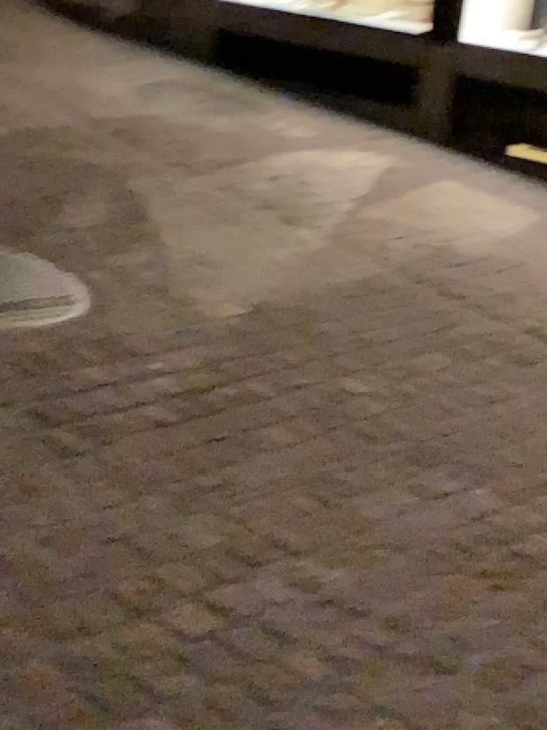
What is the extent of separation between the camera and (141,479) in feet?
10.1

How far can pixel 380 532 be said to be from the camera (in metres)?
3.12

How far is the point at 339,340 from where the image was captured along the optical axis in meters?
4.28

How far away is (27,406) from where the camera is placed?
3291 millimetres

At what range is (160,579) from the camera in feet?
8.81

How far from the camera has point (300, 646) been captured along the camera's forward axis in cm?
258

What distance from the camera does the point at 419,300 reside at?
4866mm
